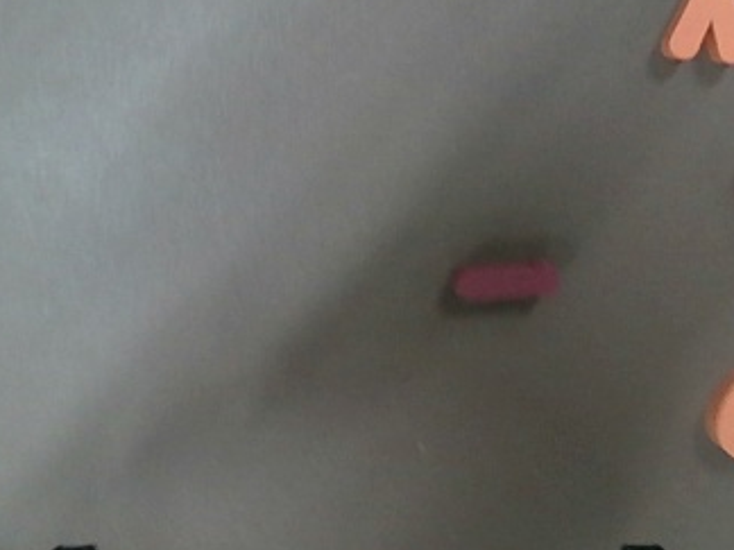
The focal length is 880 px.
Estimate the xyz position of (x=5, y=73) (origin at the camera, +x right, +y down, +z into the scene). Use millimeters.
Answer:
(-90, -50, 221)

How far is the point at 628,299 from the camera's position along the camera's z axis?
0.246m

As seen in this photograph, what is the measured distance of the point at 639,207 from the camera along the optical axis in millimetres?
241

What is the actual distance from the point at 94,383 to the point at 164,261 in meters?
0.037

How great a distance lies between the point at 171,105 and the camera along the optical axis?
0.225 m

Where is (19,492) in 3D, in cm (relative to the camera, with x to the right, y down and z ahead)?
(-9.1, 5.7, 23.9)

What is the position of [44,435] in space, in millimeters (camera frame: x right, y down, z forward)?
(-84, 42, 237)

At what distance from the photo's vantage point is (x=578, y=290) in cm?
24.4

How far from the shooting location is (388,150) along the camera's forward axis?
23.3cm

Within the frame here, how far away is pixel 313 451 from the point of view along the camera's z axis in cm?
24.5

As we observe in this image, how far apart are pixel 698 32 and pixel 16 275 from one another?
0.621 ft

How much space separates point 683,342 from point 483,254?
6.5 cm

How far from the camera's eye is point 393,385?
0.244 m

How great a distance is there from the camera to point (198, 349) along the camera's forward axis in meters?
0.237

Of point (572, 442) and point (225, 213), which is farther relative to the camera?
point (572, 442)

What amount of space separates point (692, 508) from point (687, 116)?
116mm

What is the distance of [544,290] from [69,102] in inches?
5.25

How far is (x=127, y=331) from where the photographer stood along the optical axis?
23.5 centimetres

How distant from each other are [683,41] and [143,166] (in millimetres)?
146
